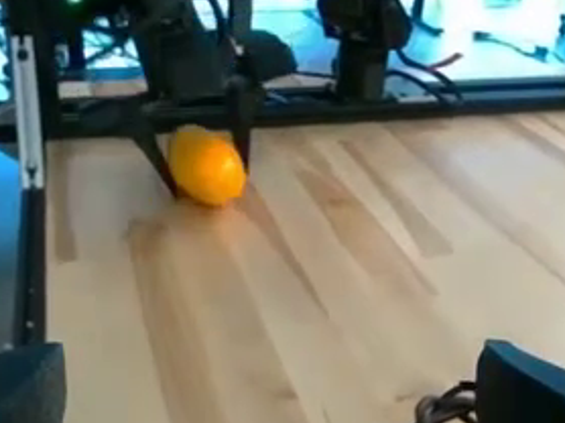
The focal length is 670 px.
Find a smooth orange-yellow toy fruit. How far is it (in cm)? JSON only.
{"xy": [210, 171], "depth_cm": 56.0}
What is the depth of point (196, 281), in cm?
49.0
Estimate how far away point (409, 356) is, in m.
0.424
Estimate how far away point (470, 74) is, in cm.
87.0
